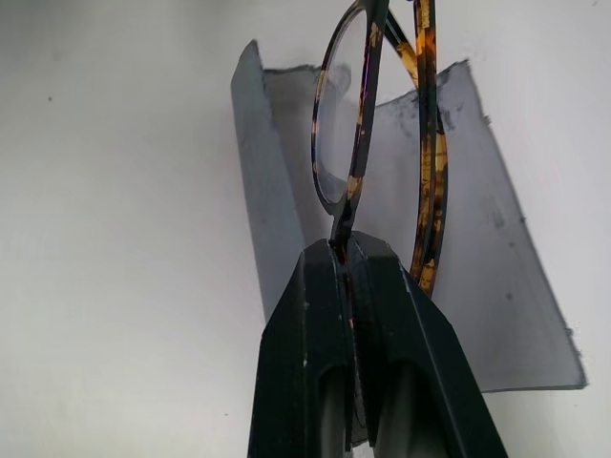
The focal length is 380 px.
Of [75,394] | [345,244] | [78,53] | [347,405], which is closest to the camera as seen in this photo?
[347,405]

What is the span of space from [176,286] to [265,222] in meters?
0.047

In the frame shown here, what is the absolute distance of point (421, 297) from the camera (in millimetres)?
69

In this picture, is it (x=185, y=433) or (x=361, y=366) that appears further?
(x=185, y=433)

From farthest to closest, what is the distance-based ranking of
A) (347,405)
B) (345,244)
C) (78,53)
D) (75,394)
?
(78,53) > (75,394) > (345,244) > (347,405)

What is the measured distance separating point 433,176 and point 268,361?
6.3 cm

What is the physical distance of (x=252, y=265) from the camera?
0.163m

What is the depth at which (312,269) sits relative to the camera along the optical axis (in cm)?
7.5

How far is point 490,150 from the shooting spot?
0.579ft

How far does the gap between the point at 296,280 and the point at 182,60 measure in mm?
161

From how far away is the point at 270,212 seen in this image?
0.462 feet

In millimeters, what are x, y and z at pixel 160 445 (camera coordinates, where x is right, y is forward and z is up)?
(-52, 134, -78)

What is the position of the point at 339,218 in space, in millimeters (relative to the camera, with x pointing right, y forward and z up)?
(9, 92, 2)

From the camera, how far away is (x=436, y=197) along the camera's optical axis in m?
0.098

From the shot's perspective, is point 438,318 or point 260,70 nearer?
point 438,318

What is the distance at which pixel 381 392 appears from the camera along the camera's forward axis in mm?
60

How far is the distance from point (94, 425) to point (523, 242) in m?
0.180

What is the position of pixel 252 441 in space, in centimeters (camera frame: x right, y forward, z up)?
(-0.7, 5.2, -3.0)

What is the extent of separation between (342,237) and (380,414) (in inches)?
1.59

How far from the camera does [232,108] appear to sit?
0.612 feet

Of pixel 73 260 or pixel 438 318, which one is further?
pixel 73 260

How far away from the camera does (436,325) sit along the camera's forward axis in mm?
65
